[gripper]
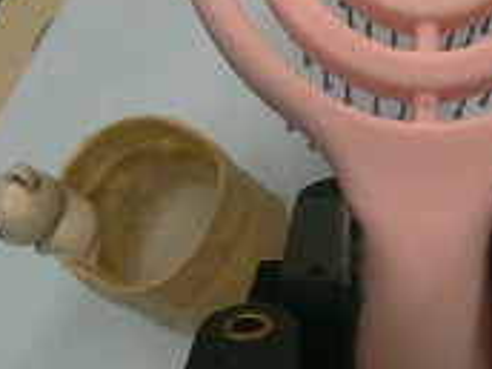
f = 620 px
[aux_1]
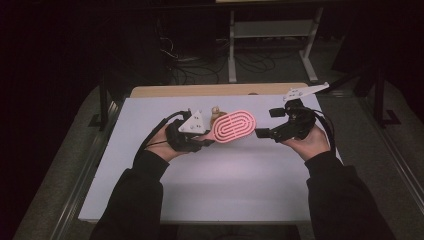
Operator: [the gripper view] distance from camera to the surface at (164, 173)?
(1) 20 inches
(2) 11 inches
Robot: 2
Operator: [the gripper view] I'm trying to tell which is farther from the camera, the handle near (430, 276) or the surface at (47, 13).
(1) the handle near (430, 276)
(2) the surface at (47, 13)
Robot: 2
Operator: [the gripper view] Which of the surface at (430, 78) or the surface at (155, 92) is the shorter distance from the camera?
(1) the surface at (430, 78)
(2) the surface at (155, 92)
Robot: 1
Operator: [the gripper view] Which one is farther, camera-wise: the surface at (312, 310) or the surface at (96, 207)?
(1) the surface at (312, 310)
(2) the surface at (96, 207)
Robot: 2
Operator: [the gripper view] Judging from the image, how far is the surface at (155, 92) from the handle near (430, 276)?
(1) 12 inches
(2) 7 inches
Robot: 1
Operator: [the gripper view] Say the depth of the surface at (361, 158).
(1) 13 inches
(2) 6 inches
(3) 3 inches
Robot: 3
